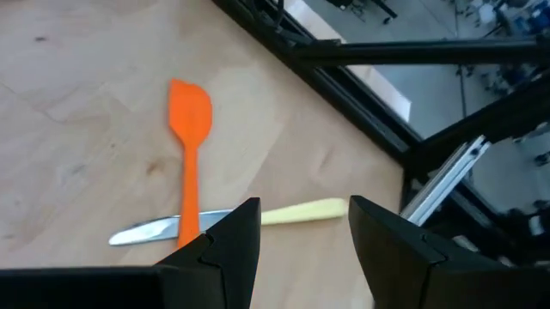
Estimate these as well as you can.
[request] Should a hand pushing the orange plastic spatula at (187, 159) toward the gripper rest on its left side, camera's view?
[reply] Yes.
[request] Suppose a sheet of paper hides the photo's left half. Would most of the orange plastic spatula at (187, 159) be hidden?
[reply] Yes.
